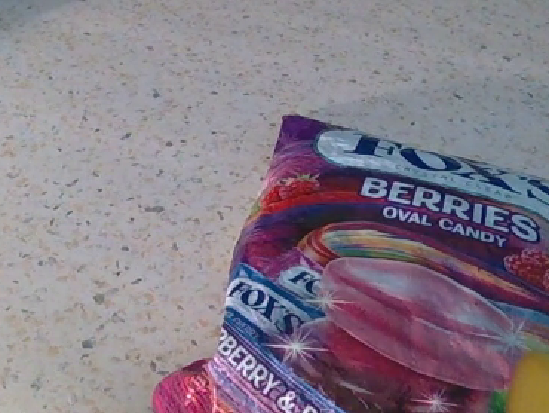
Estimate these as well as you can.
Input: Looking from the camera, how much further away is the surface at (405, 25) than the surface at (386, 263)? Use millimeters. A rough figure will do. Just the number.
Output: 161
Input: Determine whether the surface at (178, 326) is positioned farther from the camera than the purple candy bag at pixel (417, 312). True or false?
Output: true
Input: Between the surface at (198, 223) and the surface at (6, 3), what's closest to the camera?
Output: surface at (198, 223)
